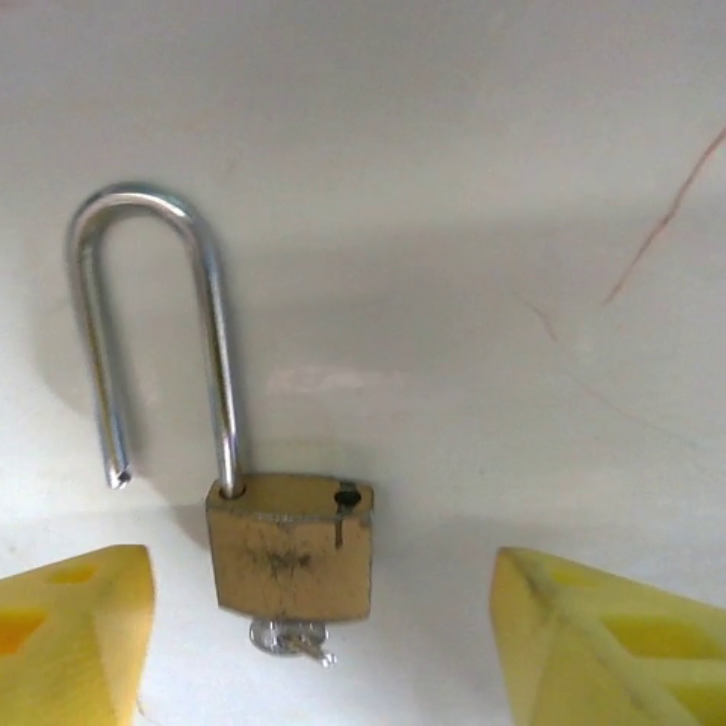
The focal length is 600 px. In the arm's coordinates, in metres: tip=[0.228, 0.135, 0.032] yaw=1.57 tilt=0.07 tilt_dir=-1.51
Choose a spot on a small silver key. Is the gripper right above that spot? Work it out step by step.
Small silver key: at (292, 639)
Going straight down, the gripper lands at: (326, 532)
Gap right in the image ≈ -0.007 m
Gap up in the image ≈ -0.032 m
Image right, in the arm's axes = (cos(yaw), sin(yaw)) = (cos(1.57), sin(1.57)) = (0.001, 1.000)
Image up, in the arm's axes = (-sin(yaw), cos(yaw)) = (-1.000, 0.001)
Move = gap right × image right + gap up × image up = -0.007 × (0.001, 1.000) + (-0.032) × (-1.000, 0.001) = (0.032, -0.007) m
Target = tip + move = (0.228, 0.135) + (0.032, -0.007) = (0.260, 0.128) m
Length of the move = √(0.032² + (-0.007)²) = 0.033 m
Lined up (within 0.02 m)? 0.033 ≥ 0.02, so no
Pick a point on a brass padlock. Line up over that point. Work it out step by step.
Brass padlock: at (289, 543)
Going straight down, the gripper lands at: (326, 532)
Gap right in the image ≈ -0.006 m
Gap up in the image ≈ -0.003 m
Image right, in the arm's axes = (cos(yaw), sin(yaw)) = (cos(1.57), sin(1.57)) = (0.001, 1.000)
Image up, in the arm's axes = (-sin(yaw), cos(yaw)) = (-1.000, 0.001)
Move = gap right × image right + gap up × image up = -0.006 × (0.001, 1.000) + (-0.003) × (-1.000, 0.001) = (0.003, -0.006) m
Target = tip + move = (0.228, 0.135) + (0.003, -0.006) = (0.231, 0.129) m
Length of the move = √(0.003² + (-0.006)²) = 0.007 m
Lined up to begin with (within 0.02 m)? 0.007 < 0.02, so yes
